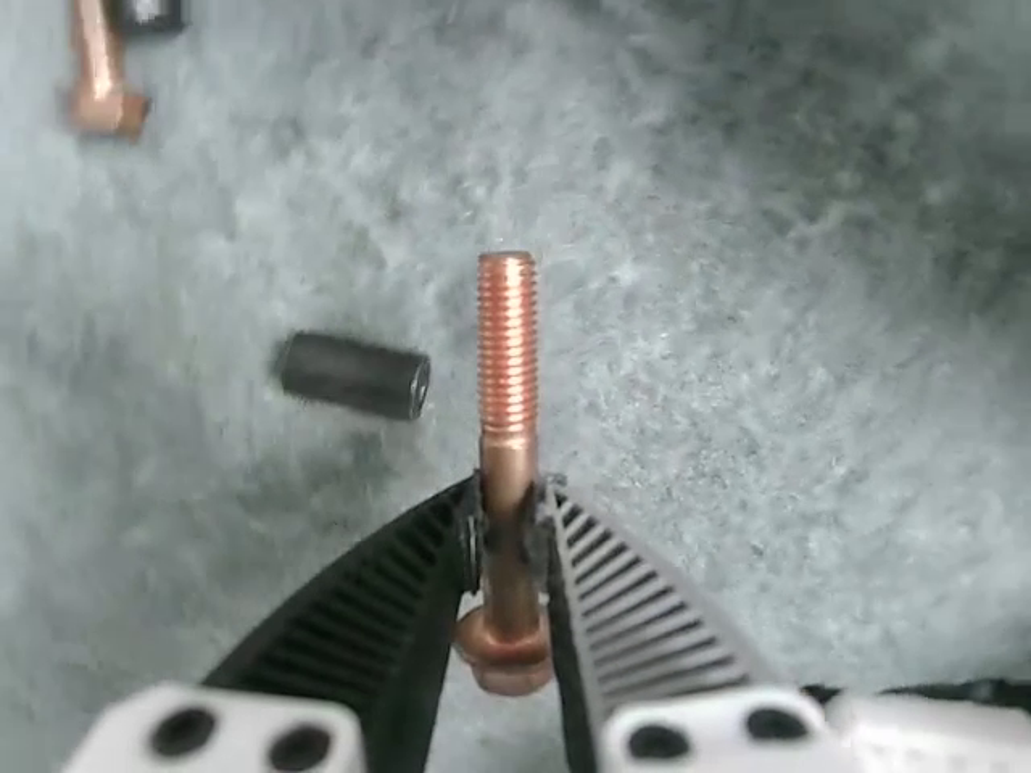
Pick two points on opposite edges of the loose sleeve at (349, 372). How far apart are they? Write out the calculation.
Actual size: about 1.8 cm
Endpoints: (342, 406), (358, 339)
Apparent size = sqrt((358 - 342)^2 + (406 - 339)^2) = 69 px
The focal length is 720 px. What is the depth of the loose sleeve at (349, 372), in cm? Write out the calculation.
Depth = focal length * actual size / apparent size = 720 * 1.8 / 69 = 18.8 cm
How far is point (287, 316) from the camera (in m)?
0.19
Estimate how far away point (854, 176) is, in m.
0.16
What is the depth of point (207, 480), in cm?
21.1
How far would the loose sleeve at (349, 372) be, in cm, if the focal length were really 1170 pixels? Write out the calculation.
Depth = focal length * actual size / apparent size = 1170 * 1.8 / 69 = 30.5 cm
